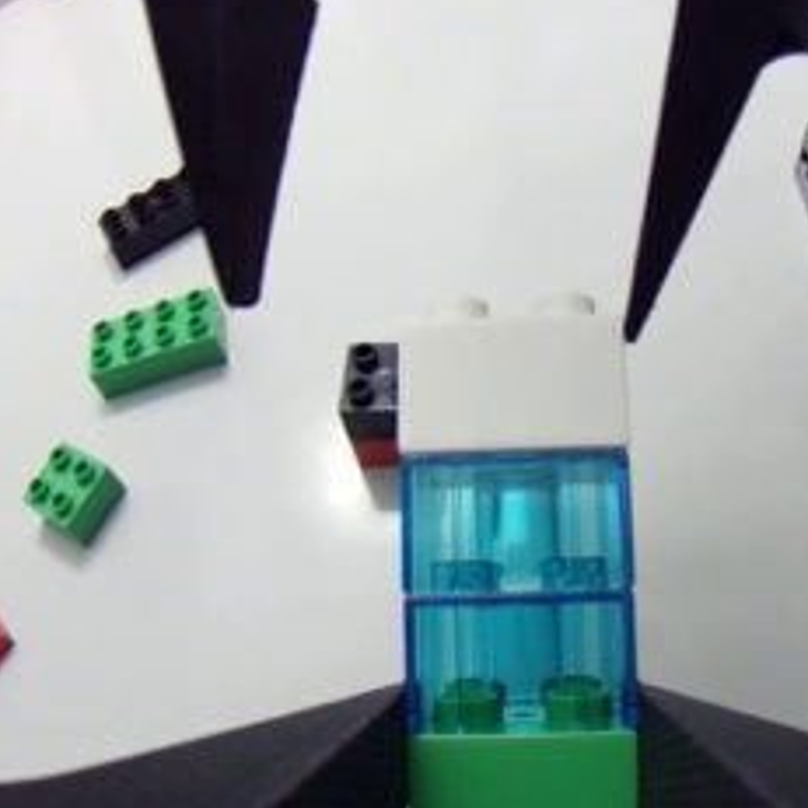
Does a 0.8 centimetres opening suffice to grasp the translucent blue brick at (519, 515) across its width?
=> no
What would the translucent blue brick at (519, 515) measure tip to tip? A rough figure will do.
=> 3 centimetres
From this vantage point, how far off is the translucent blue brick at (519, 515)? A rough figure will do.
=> 11 centimetres
